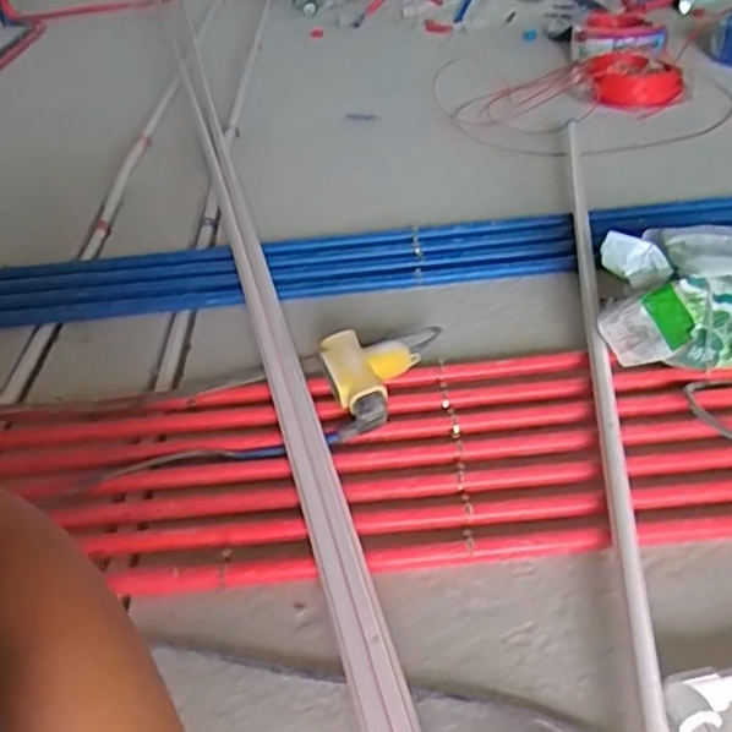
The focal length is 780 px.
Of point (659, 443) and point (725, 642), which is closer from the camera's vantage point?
point (725, 642)

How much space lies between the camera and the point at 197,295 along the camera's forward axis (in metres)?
1.067

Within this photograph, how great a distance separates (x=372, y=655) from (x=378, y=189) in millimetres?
1156

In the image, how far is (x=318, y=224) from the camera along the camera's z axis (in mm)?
1553

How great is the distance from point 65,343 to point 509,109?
3.337 feet

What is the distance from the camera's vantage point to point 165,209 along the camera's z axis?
1724 millimetres

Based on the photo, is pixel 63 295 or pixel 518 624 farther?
pixel 63 295

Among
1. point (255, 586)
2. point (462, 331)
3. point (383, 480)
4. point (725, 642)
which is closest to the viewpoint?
point (725, 642)

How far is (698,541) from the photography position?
0.679 metres

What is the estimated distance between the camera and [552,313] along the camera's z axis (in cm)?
96.4

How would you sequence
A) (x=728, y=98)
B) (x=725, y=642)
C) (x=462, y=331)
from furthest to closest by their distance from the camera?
1. (x=728, y=98)
2. (x=462, y=331)
3. (x=725, y=642)

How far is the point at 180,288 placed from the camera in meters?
1.084

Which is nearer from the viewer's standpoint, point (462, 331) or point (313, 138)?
point (462, 331)

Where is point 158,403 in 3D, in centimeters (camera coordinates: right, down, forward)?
(-23.2, 4.2, 87.0)

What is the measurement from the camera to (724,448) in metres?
0.754

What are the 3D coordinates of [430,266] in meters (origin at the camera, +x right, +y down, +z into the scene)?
(0.090, -0.140, 1.088)

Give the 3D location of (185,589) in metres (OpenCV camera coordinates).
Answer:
(-0.157, 0.194, 0.674)

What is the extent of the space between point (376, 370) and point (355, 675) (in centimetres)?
33.9

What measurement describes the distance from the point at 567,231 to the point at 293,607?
0.688 meters

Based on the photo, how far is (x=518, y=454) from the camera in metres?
0.777

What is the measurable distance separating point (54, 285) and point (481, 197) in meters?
0.801

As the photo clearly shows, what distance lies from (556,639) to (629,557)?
0.088 metres

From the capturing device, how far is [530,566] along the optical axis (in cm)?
67.3
